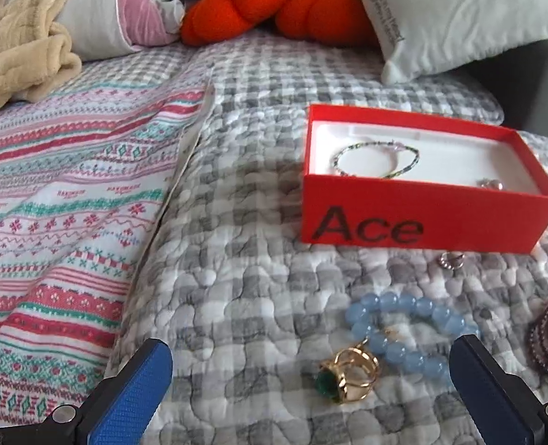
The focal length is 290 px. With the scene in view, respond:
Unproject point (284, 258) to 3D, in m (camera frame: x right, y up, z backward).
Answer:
(0.006, -0.023, -0.220)

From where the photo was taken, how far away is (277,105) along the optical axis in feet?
1.394

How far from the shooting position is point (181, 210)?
273 millimetres

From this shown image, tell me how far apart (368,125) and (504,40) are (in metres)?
0.313

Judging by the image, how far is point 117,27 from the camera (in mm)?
625

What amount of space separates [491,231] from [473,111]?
30.1 cm

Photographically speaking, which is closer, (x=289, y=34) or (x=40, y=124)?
(x=40, y=124)

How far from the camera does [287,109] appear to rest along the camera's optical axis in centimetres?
38.2

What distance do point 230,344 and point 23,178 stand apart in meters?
0.420

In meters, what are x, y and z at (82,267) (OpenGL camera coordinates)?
(-0.167, -0.037, -0.266)

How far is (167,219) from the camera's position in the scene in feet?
0.899

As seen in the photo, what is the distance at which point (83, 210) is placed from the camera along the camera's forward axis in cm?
32.6

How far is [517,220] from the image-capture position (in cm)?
19.0

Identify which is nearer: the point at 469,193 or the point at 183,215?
the point at 469,193

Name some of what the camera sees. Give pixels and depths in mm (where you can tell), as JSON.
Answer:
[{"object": "pale blue bead bracelet", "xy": [411, 336]}, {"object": "striped blanket", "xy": [31, 226], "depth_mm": 322}, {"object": "green stone", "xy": [350, 375]}, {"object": "thin beaded bracelet", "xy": [375, 159]}, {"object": "red open box", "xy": [425, 222], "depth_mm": 203}, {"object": "small silver ring", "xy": [451, 260]}]

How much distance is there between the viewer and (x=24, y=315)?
0.228 meters

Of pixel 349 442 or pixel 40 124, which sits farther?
pixel 40 124

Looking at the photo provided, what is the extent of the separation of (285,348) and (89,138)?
0.429m
